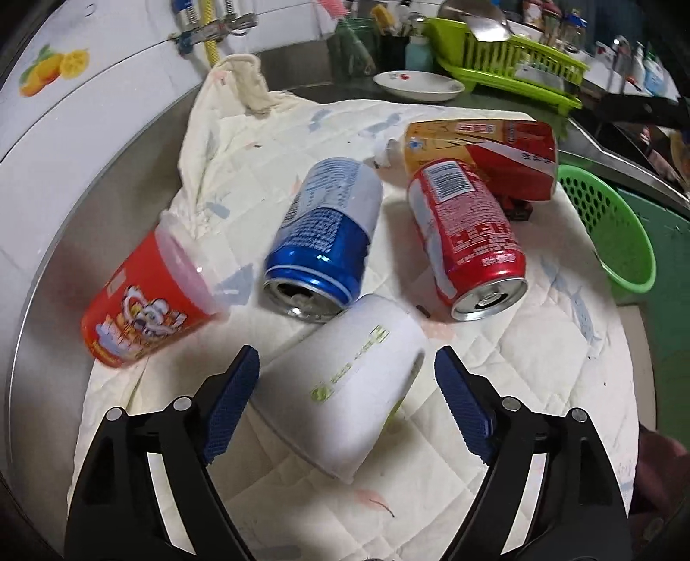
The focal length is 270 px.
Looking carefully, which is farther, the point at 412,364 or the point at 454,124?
the point at 454,124

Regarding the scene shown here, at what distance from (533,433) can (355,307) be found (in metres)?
0.104

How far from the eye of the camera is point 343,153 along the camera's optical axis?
30.0 cm

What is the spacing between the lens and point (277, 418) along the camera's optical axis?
96mm

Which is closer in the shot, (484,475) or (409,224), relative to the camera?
(484,475)

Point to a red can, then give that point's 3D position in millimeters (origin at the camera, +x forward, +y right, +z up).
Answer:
[466,237], at (142, 69, 24)

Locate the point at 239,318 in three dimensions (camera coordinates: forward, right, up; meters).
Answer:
(0.194, -0.084, -0.031)

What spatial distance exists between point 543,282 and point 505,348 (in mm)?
76

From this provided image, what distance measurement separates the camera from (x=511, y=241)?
135mm

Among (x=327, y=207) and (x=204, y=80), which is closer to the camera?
(x=327, y=207)

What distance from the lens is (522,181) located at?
0.564 feet

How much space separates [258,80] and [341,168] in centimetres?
29.5

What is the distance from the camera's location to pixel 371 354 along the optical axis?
4.53 inches

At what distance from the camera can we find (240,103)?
0.348m

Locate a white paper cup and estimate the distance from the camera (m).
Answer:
(345, 380), 0.107 m

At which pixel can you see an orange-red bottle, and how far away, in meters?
(482, 151), 0.176 meters

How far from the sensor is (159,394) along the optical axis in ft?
0.527

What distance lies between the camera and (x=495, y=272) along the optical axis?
12.9 centimetres

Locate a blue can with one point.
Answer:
(327, 241)

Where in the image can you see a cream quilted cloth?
(495, 388)

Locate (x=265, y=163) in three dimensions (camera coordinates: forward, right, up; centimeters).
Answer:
(30.8, -10.5, 14.8)

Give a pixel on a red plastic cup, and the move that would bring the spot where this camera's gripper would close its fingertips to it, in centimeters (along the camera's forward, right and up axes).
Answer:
(146,297), offset (0.0, -12.5, 2.3)

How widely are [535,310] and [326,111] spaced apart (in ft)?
1.349
